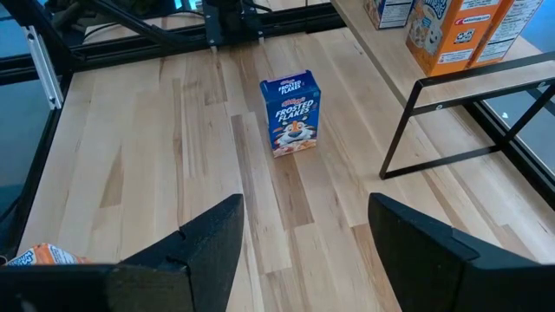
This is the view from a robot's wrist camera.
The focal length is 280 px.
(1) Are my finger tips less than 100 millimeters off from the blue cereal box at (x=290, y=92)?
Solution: No.
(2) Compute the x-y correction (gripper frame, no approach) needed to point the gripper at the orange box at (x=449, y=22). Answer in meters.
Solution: Right by 0.152 meters and up by 0.083 meters.
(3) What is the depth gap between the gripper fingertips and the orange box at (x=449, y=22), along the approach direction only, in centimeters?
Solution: Approximately 20.7 centimeters.
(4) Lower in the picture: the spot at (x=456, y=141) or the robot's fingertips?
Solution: The robot's fingertips.
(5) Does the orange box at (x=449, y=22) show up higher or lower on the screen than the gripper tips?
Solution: Higher.
